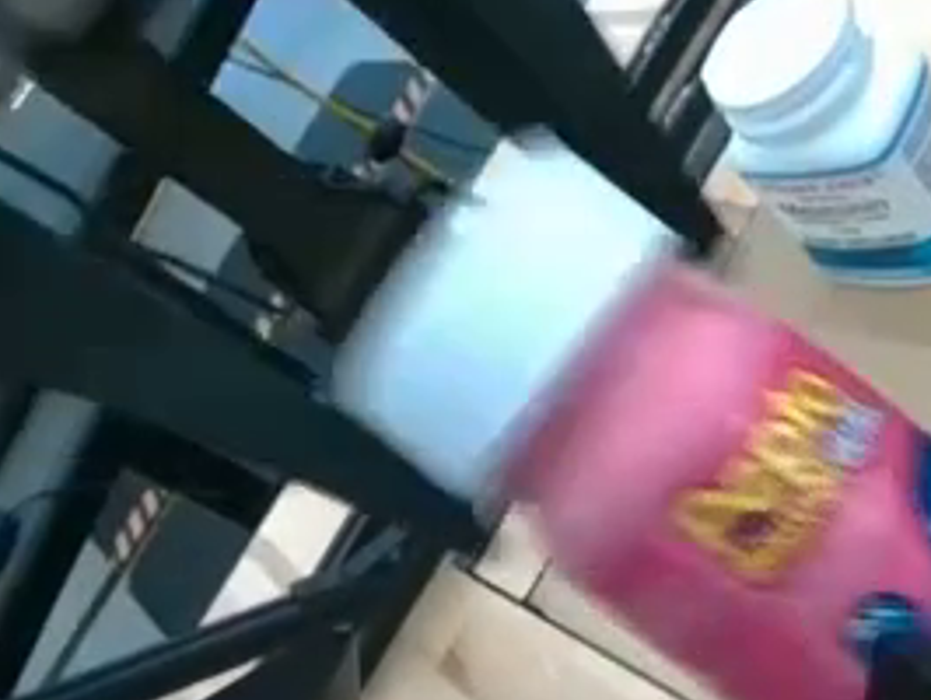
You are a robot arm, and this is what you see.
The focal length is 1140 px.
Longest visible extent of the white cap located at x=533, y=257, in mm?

About 34 mm

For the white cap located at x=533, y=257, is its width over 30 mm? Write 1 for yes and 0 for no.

0

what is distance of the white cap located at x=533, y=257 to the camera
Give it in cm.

About 10.8 cm

